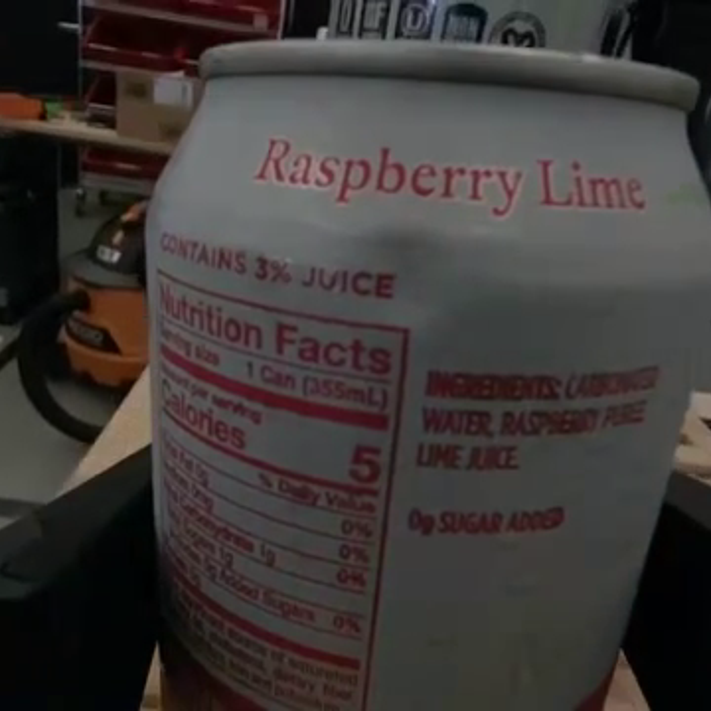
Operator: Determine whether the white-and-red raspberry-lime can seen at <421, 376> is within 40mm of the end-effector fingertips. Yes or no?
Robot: No.
